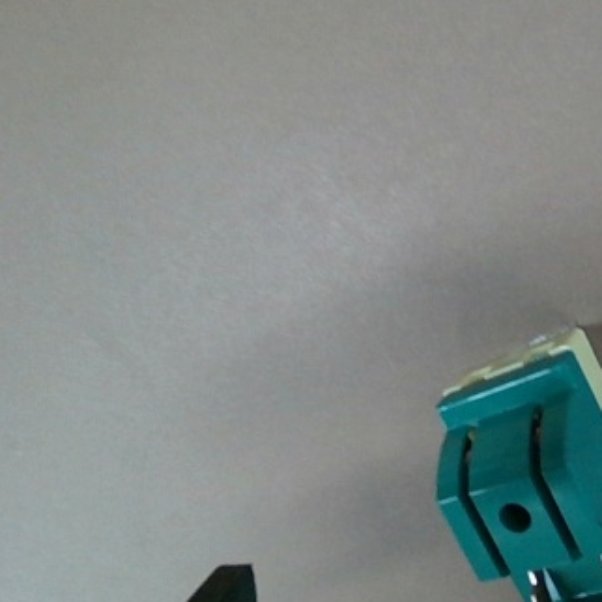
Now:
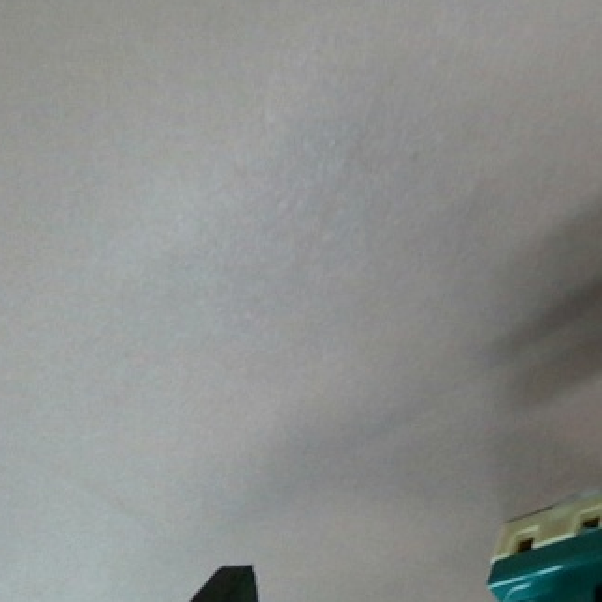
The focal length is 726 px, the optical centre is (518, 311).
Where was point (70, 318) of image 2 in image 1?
[98, 148]
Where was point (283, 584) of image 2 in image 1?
[251, 438]
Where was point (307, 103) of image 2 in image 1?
out of view
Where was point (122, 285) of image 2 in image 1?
[149, 114]
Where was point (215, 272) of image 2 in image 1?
[233, 102]
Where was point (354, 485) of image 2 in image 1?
[329, 327]
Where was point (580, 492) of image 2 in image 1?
[533, 339]
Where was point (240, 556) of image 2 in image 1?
[215, 405]
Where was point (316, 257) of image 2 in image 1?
[323, 88]
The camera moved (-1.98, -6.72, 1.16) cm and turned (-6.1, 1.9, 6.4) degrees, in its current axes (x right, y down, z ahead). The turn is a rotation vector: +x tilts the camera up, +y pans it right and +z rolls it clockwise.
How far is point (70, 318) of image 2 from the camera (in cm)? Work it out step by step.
In image 1: (98, 148)
Lens distortion: small
Without the rotation = (98, 148) rotated by (6.1, -1.9, -6.4) degrees = (32, 113)
Shift in y = 113 - 318 = -205 px
Pixels from centre = 113 - 311 = -198 px
Depth = (focal length * move down - pixels from centre * move ahead) / shift = (726 * (-6.72) - (-198) * 1.16) / (-205) = (-4878.72 - (-229.68)) / (-205) = -4649.04 / (-205) = 22.7 cm
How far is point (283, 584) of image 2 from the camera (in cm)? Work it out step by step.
In image 1: (251, 438)
Lens distortion: small
Without the rotation = (251, 438) rotated by (6.1, -1.9, -6.4) degrees = (239, 391)
Shift in y = 391 - 584 = -193 px
Pixels from centre = 391 - 311 = 80 px
Depth = (focal length * move down - pixels from centre * move ahead) / shift = (726 * (-6.72) - 80 * 1.16) / (-193) = (-4878.72 - 92.8) / (-193) = -4971.52 / (-193) = 25.8 cm
